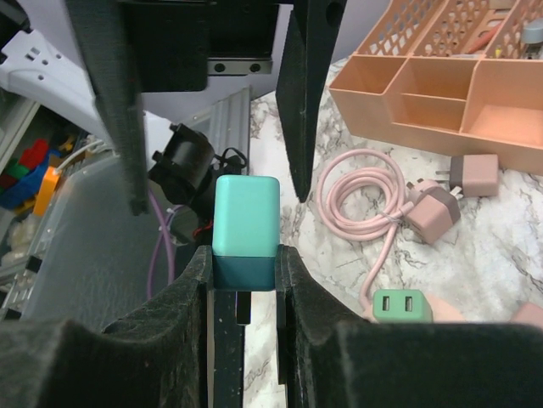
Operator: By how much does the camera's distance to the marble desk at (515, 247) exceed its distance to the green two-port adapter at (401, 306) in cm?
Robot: approx. 5.3 cm
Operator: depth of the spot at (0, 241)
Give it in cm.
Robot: approx. 222.1 cm
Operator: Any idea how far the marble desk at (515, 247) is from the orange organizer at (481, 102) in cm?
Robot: approx. 16.3 cm
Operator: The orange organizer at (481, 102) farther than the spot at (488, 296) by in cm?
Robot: approx. 6.9 cm
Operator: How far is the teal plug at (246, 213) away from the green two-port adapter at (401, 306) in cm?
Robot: approx. 20.4 cm
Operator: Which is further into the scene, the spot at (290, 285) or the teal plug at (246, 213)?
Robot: the teal plug at (246, 213)
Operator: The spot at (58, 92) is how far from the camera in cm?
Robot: approx. 39.6 cm
